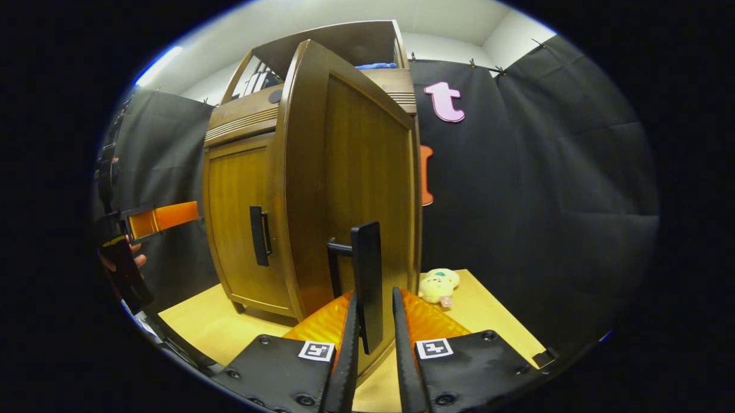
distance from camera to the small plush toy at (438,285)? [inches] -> Approximately 23.7 in.
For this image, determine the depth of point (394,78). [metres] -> I'd say 0.355 m.
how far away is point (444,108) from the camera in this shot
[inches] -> About 34.0 in.
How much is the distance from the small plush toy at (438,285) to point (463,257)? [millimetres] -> My estimate is 386 mm.
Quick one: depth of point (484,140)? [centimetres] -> I'd estimate 83.7 cm.
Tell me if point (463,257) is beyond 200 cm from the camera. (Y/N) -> N
